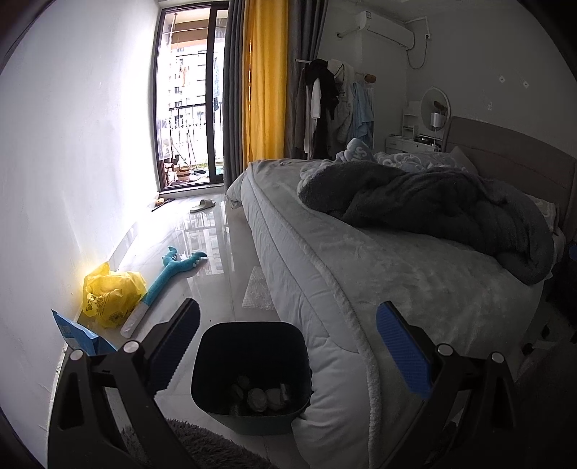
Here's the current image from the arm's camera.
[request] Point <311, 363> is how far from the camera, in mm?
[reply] About 350 millimetres
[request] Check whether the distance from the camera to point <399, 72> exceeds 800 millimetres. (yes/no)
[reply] Yes
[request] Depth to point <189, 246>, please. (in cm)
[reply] About 127.8 centimetres
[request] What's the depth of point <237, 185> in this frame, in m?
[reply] About 1.404 metres
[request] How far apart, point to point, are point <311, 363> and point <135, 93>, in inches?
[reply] About 83.6 inches
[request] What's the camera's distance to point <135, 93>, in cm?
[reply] About 121.7 centimetres
